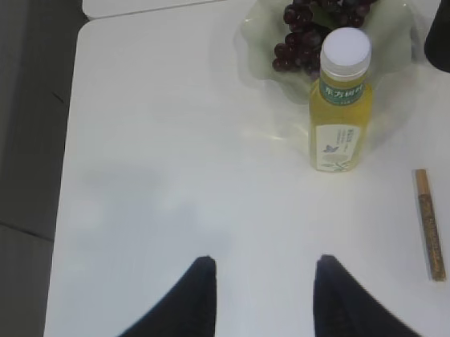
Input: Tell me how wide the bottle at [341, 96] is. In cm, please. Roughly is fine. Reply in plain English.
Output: Around 6 cm across.
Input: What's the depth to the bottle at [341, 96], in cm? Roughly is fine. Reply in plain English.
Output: 35 cm from the camera.
